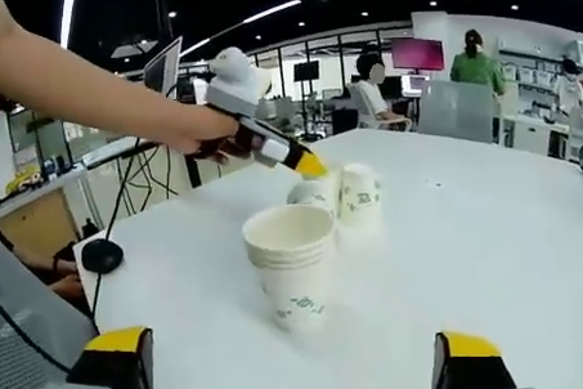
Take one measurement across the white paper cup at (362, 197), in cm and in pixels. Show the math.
Real span: about 5.8 cm
Edges: (340, 197), (380, 197)
Span in pixels = 380 - 340 = 40 px
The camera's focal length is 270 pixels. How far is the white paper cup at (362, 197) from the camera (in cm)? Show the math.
Depth = focal length * real span / span in pixels = 270 * 5.8 / 40 = 39.1 cm
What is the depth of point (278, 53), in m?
4.963
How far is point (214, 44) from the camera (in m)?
5.068
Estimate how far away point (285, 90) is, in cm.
521.1
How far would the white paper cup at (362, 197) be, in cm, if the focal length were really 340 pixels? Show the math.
Depth = focal length * real span / span in pixels = 340 * 5.8 / 40 = 49.3 cm
